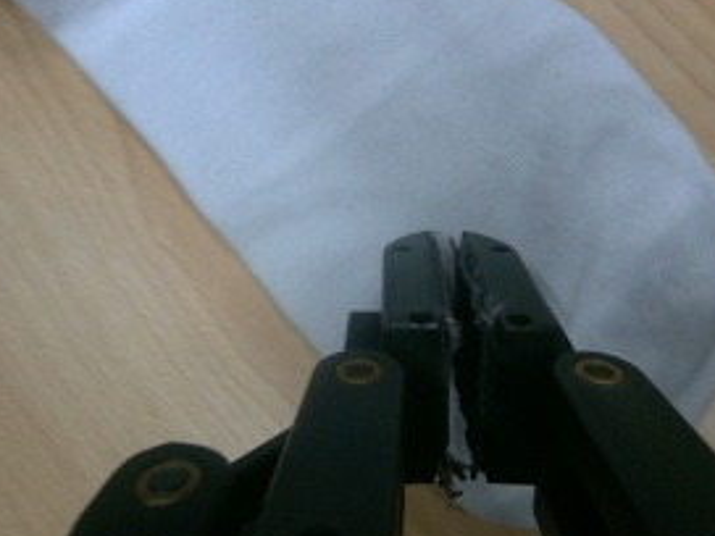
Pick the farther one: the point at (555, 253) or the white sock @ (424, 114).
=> The white sock @ (424, 114) is the more distant one.
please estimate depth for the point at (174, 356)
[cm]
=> Approximately 11.4cm.
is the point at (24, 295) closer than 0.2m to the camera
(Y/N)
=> Y
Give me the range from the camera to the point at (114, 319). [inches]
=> Close to 4.6in.
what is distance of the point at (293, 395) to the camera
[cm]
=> Roughly 11.2cm from the viewpoint.
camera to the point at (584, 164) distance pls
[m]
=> Its depth is about 0.115m.
